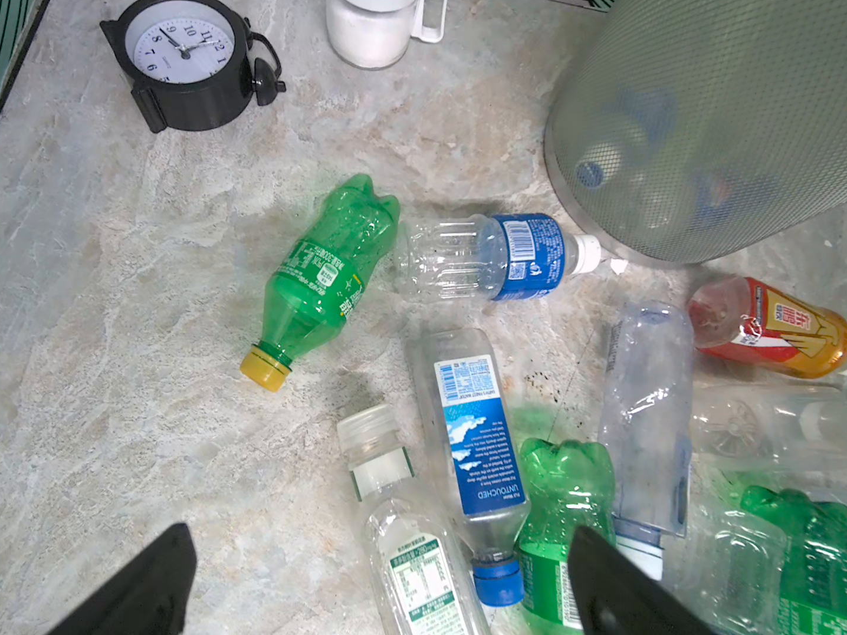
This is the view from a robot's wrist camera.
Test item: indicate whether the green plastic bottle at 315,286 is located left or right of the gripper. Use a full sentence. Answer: To grasp the green plastic bottle at 315,286, the jaws have to slide left.
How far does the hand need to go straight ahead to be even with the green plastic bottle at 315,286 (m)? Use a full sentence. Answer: The gripper's remaining advance to be level with the green plastic bottle at 315,286 is 0.18 meters.
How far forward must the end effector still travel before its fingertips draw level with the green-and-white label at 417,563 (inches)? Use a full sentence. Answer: The approach depth from the fingertips to the green-and-white label at 417,563 is about 3 inches.
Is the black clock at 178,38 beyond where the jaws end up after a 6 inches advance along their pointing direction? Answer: Yes
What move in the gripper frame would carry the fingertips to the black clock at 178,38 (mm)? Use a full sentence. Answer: Using the gripper's own axes, the move from the fingertips to the black clock at 178,38 is 165 millimeters to the left, 132 millimeters up and 335 millimeters forward.
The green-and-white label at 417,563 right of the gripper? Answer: Yes
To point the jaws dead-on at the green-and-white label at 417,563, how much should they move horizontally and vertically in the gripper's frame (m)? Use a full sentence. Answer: The in-plane displacement from the gripper axis to the green-and-white label at 417,563 amounts to 0.02 meters to the right and 0.13 meters down.
